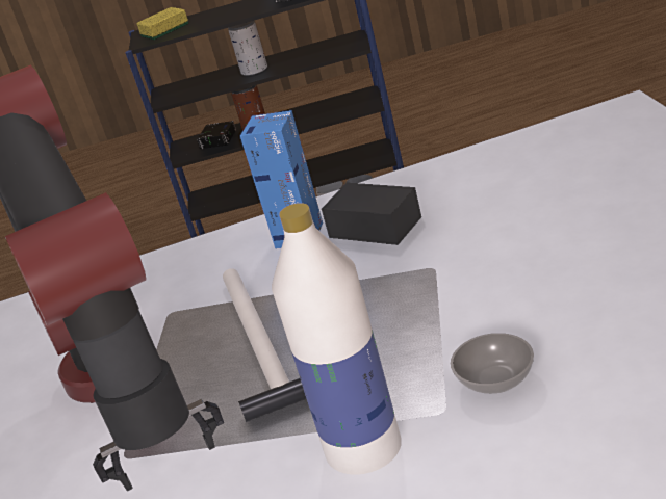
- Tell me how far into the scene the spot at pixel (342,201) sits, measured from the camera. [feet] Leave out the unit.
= 5
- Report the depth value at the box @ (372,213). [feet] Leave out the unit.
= 5
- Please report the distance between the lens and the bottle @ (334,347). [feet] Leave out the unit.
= 3
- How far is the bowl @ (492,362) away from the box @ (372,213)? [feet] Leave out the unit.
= 1
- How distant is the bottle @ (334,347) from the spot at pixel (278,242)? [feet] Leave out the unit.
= 2
